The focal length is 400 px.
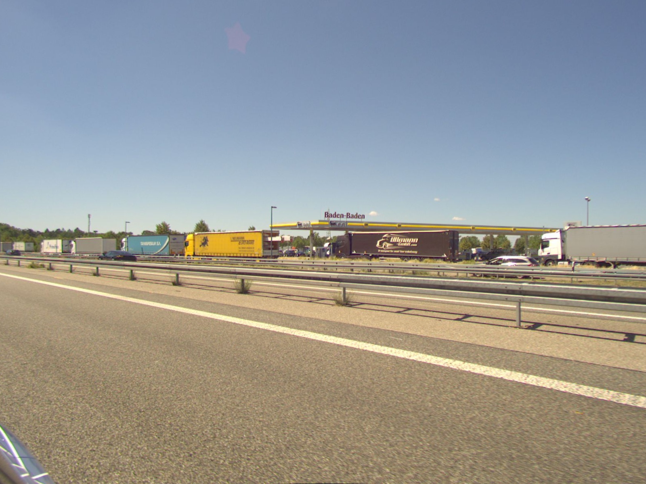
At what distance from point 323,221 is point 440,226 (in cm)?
1973

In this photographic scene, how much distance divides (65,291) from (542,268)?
23.4 metres

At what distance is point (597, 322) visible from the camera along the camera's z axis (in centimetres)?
750

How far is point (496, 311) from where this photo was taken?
348 inches

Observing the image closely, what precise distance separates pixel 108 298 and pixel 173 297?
5.87ft

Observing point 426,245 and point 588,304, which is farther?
point 426,245

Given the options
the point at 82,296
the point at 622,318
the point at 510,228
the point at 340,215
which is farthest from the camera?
the point at 510,228

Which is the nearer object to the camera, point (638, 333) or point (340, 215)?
point (638, 333)

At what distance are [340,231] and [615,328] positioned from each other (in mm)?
61621

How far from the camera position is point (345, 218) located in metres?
59.4

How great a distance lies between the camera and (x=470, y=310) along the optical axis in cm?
897

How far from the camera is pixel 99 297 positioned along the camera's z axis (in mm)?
11615

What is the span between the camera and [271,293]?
41.0ft

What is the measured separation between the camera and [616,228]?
35.2 m

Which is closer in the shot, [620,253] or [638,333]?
[638,333]

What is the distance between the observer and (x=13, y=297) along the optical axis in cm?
1200

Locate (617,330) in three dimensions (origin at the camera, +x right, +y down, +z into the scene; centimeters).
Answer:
(493, 144, 670)

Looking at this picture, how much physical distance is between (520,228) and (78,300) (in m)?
71.1

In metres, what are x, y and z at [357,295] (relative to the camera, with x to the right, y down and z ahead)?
(1.01, 1.53, 11.91)

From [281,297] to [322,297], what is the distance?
3.99ft

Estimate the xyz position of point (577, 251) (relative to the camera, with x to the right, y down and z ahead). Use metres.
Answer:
(23.77, 0.83, 37.45)

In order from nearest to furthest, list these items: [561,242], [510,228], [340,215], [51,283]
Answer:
[51,283]
[561,242]
[340,215]
[510,228]

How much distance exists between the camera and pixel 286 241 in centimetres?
4488
